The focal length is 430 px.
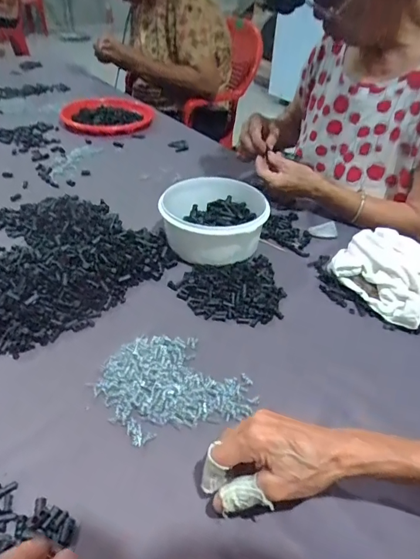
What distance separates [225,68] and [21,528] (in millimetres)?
1477

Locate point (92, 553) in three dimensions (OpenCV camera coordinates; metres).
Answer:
(-0.093, 0.219, 0.343)

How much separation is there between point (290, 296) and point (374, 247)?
5.43 inches

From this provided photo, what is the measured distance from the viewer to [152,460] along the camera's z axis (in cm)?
40.7

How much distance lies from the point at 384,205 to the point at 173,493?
56.3cm

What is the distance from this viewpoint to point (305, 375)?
0.525 meters

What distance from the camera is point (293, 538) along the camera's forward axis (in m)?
0.356

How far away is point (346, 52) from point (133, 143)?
0.504m

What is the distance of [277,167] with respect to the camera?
30.55 inches

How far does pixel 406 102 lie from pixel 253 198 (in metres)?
0.311

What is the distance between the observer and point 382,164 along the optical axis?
0.731m

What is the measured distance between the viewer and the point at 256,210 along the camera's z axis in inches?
26.90

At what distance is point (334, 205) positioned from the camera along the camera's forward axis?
2.456 feet

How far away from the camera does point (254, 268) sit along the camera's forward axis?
635mm

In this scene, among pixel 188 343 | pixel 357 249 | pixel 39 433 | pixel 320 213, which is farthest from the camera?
pixel 320 213

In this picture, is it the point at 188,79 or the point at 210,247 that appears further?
the point at 188,79

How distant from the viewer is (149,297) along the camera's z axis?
0.588m

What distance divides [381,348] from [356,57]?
1.610ft

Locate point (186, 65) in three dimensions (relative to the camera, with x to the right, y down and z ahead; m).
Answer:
(-0.073, -0.657, 1.322)

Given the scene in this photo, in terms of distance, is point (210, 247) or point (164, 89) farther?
point (164, 89)

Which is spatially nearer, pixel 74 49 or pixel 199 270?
pixel 199 270

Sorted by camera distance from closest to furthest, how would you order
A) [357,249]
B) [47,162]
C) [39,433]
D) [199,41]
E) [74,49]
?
[39,433]
[357,249]
[47,162]
[199,41]
[74,49]

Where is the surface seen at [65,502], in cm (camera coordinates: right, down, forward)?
(-12.4, 19.2, 37.1)
